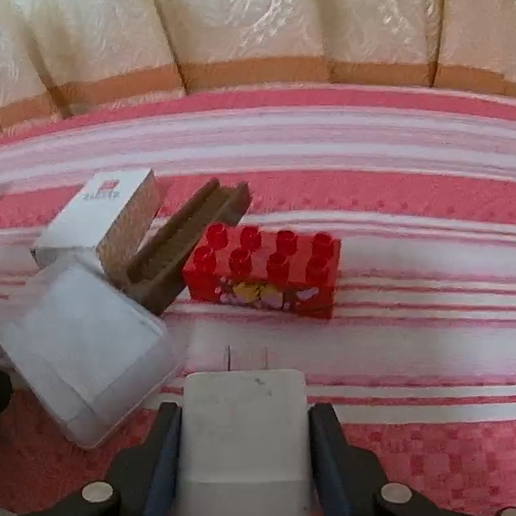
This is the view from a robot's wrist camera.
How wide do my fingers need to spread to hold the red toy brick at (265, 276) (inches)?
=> 1.4 in.
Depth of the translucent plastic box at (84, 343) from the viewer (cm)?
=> 14.5 cm.
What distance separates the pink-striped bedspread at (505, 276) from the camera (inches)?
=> 6.7 in.
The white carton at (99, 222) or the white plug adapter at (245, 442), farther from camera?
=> The white carton.
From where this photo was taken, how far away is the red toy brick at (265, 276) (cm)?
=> 16.4 cm.
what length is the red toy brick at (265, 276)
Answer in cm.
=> 6.1 cm.
